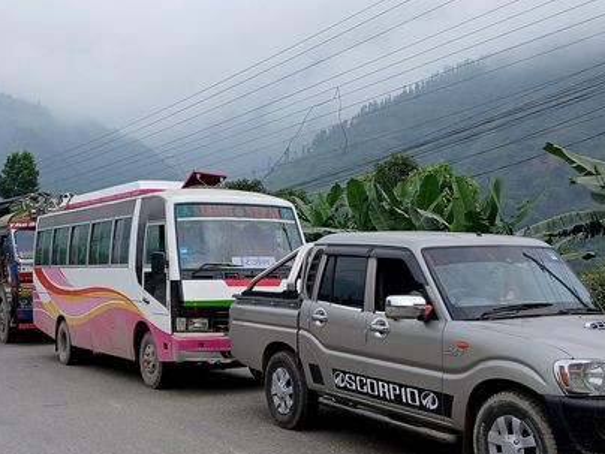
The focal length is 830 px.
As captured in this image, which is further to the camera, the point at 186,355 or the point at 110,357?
the point at 110,357

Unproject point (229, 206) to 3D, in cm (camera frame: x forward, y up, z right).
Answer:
(1150, 29, -101)

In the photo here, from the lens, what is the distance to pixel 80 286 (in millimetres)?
13683

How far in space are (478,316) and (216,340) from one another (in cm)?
500

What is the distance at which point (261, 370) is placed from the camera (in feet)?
29.1

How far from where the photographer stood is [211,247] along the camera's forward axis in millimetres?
11126

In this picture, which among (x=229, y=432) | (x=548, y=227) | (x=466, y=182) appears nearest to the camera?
(x=229, y=432)

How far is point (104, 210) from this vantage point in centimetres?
1299

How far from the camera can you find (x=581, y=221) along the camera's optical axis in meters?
13.1

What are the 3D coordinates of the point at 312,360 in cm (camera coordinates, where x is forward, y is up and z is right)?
(790, -126, 9)

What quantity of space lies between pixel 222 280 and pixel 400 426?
15.0 feet

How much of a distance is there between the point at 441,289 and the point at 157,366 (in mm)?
5526

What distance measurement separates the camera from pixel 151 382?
11191 millimetres

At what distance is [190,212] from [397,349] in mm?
5099

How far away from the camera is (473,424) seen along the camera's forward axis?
6.17m

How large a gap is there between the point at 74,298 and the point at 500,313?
933cm

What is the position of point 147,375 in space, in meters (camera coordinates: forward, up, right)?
(11.34, -2.05, -2.14)

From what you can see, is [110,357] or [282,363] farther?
[110,357]

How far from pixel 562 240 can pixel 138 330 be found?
6815 millimetres

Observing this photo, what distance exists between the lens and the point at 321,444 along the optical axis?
25.2 feet

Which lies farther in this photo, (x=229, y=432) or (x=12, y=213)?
(x=12, y=213)

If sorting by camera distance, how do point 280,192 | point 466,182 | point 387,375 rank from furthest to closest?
point 280,192 → point 466,182 → point 387,375

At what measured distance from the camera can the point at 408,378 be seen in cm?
664
